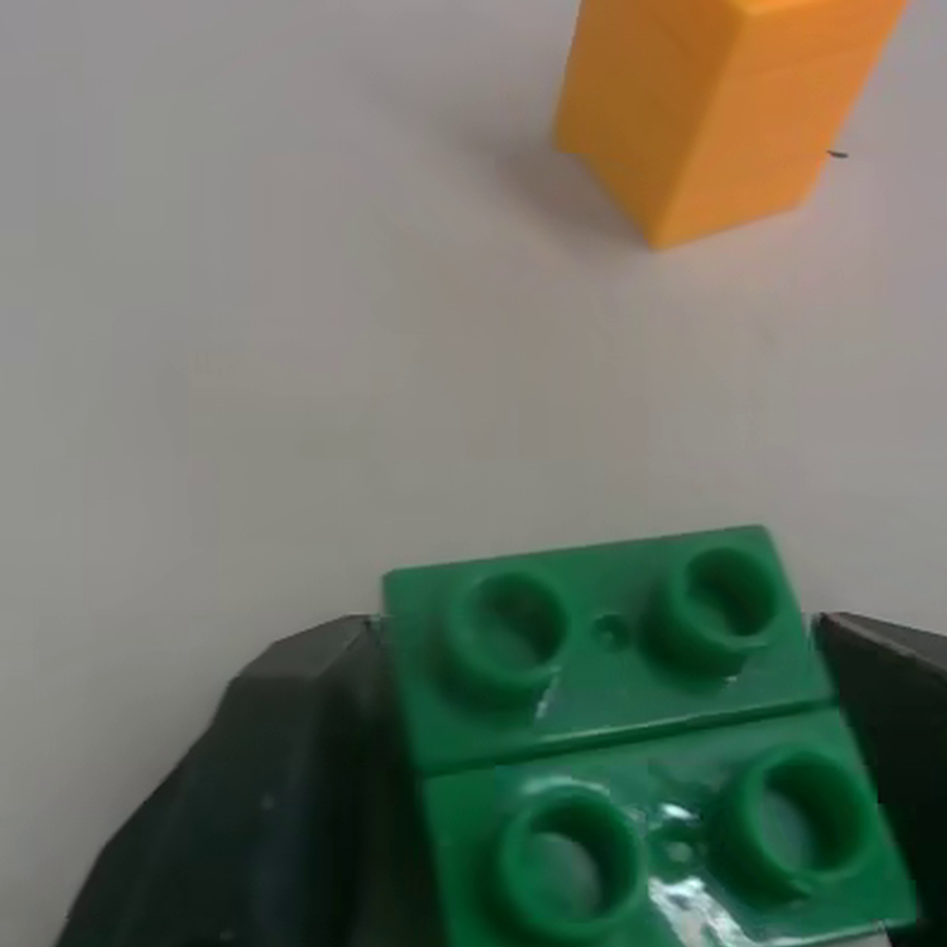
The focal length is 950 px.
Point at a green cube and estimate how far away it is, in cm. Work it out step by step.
Position in the image: (649, 761)
Opposite edges: (442, 902), (884, 823)
Apparent size = √((884 − 442)² + (902 − 823)²) = 449 px
Actual size ≈ 3.5 cm
Depth = focal length × actual size ÷ apparent size = 950 × 3.5 ÷ 449 = 7.4 cm
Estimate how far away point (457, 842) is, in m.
0.075
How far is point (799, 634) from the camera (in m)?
0.087
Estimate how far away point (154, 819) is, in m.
0.066
